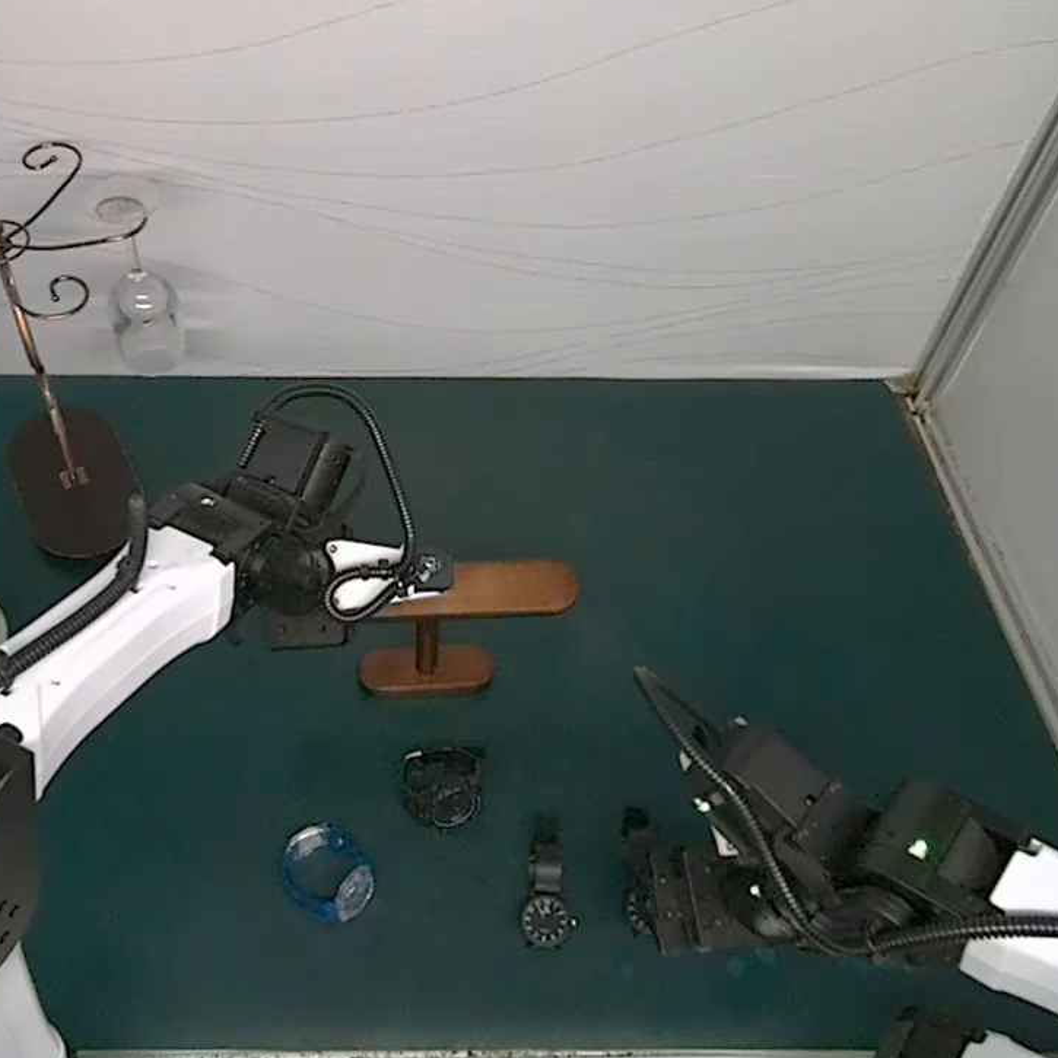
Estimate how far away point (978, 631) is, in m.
1.052
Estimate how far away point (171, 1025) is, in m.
0.812
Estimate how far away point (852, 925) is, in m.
0.544
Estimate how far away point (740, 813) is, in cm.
59.9
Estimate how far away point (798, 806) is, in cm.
59.9
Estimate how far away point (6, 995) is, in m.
0.568
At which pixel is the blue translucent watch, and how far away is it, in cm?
(321, 866), 88.0 cm
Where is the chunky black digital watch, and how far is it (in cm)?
(442, 784), 87.7 cm
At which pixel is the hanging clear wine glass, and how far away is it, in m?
(145, 308), 0.996 m
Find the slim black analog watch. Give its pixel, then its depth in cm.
(546, 921), 84.2 cm
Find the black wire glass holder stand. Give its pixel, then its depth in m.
(75, 473), 1.134 m
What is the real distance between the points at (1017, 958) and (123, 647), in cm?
45.8
